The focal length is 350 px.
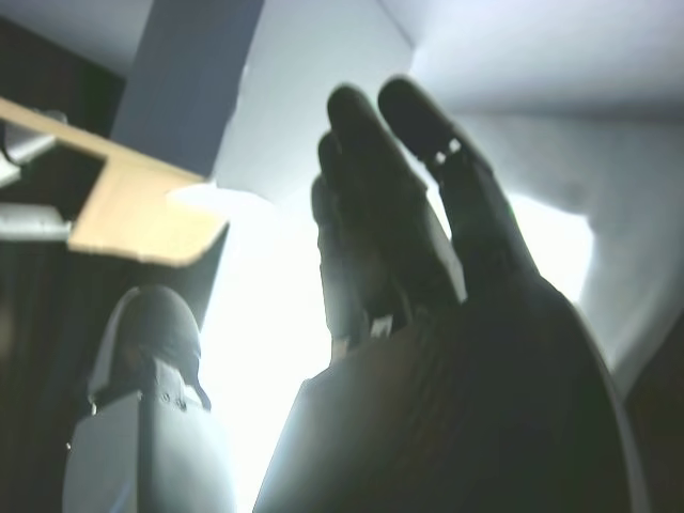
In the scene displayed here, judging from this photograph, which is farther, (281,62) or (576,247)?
(576,247)

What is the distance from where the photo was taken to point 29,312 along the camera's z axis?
0.686 metres

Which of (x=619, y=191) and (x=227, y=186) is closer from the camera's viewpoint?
(x=227, y=186)

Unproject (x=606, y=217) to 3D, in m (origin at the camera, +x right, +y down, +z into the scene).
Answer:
(0.199, -0.046, 0.289)

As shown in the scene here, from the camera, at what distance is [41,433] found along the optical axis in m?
0.729

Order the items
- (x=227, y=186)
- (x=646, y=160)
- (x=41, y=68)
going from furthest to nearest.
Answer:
(x=41, y=68) → (x=646, y=160) → (x=227, y=186)

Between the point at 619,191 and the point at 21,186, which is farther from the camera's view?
the point at 21,186

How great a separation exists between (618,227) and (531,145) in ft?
0.369

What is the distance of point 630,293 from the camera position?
0.269 meters

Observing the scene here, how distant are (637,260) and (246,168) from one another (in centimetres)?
29.3

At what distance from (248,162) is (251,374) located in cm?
48.3

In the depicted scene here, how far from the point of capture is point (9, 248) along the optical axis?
25.63 inches

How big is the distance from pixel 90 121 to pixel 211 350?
0.517m

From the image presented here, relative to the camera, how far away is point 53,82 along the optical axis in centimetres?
63.4

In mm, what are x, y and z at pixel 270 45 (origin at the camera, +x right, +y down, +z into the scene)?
(-54, -130, 200)

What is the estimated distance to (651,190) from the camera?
27.6cm

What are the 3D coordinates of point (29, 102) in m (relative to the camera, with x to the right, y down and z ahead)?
(-0.610, -0.310, 0.618)

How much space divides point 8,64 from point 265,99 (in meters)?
0.728

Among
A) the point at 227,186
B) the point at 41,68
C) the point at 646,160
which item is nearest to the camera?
the point at 227,186

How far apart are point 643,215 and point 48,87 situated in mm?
927

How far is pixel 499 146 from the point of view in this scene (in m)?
0.360

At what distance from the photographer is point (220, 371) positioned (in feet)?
2.005

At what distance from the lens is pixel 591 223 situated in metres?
0.295
